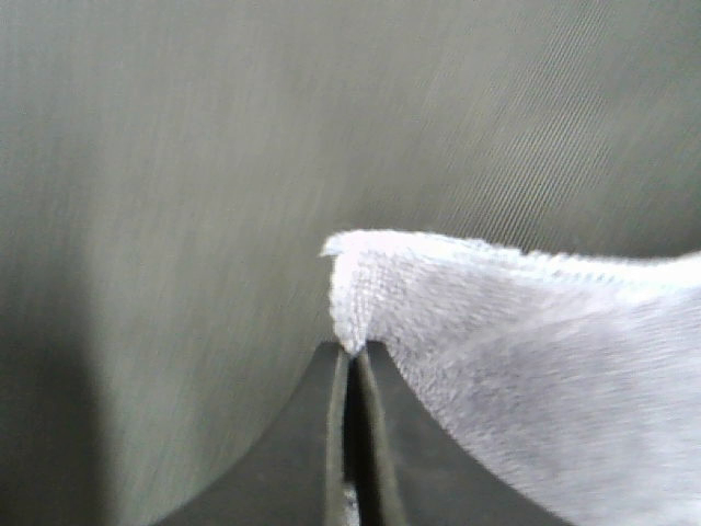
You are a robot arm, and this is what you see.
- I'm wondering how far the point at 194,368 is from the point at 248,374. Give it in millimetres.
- 23 mm
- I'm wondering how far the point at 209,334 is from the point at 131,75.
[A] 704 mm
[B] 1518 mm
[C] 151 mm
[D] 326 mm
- C
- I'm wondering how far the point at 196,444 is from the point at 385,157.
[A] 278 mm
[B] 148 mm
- B
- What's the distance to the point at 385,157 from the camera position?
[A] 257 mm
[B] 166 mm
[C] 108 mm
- A
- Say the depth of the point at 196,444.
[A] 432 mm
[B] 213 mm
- B
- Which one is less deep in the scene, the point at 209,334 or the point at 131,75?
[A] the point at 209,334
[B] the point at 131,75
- A
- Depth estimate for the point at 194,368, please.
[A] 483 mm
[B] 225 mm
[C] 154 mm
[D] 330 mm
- B
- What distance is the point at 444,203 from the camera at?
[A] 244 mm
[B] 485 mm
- A
